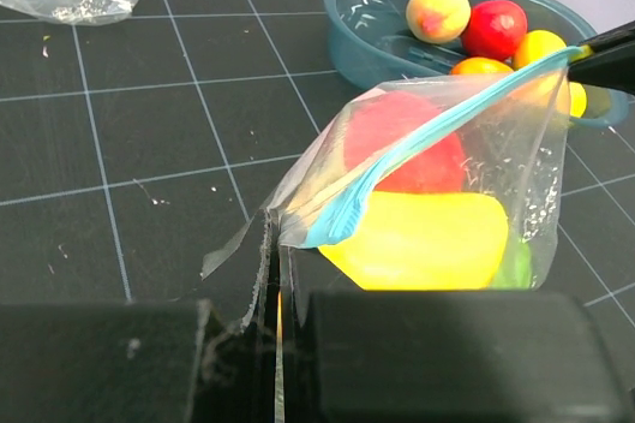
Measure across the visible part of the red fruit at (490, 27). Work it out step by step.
Physical size ~ 7.0 cm
Endpoints: (468, 24), (525, 33)
Size in pixels = sqrt((525 - 468)**2 + (33 - 24)**2) = 58 px
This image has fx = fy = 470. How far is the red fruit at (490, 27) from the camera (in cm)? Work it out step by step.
Depth = focal length * physical size / size in pixels = 470 * 7.0 / 58 = 56.7 cm
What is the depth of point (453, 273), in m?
0.186
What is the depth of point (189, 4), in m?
0.551
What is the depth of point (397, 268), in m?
0.175
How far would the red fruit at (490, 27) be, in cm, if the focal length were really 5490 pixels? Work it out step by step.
Depth = focal length * physical size / size in pixels = 5490 * 7.0 / 58 = 662.6 cm
